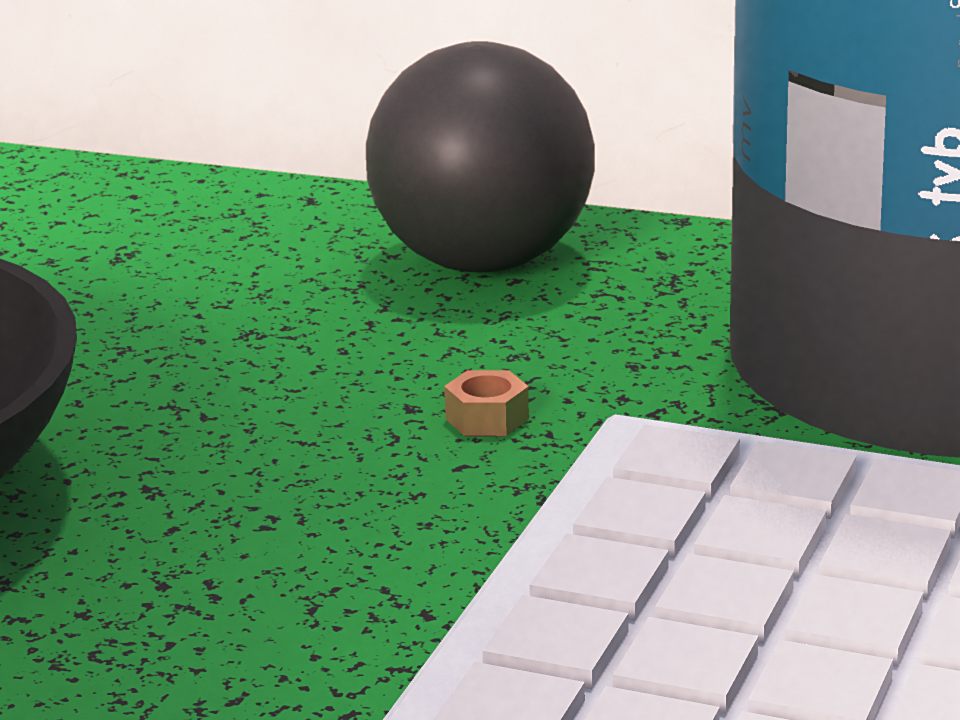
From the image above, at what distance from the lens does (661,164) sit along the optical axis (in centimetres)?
93.0

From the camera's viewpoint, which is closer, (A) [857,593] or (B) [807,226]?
(A) [857,593]

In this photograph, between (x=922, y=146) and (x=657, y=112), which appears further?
(x=657, y=112)

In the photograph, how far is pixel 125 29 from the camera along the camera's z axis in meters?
0.98

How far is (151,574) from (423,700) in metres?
0.08

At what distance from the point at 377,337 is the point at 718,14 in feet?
1.41

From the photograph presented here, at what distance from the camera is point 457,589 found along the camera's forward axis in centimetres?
41.1

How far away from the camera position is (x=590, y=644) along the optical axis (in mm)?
363

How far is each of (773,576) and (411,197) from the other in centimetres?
14.9

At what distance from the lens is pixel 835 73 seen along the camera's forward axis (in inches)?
16.88

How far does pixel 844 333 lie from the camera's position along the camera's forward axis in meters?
0.45

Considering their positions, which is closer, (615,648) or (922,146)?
(615,648)

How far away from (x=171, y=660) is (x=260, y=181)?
196mm

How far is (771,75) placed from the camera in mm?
442

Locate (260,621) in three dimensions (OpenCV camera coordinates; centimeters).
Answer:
(-3.4, 4.0, 40.4)

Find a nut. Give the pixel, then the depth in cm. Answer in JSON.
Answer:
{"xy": [486, 403], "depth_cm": 45.5}

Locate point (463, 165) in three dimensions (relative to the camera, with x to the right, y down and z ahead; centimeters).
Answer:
(-0.3, -3.7, 49.5)

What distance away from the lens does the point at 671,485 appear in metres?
0.41
